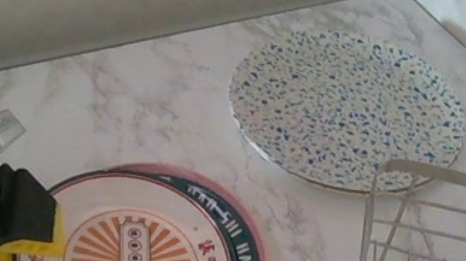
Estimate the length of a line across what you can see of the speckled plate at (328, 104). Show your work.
Physical span ≈ 24.8 cm
Opposite edges: (234, 79), (460, 145)
Apparent span = √((460 − 234)² + (145 − 79)²) = 235 px
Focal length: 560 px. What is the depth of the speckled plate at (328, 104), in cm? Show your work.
Depth = focal length × physical span ÷ apparent span = 560 × 24.8 ÷ 235 = 59.1 cm
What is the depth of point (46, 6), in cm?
69.8
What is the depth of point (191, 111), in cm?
62.3
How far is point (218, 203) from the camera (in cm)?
50.7
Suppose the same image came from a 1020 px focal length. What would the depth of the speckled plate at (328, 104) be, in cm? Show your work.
Depth = focal length × physical span ÷ apparent span = 1020 × 24.8 ÷ 235 = 107.6 cm
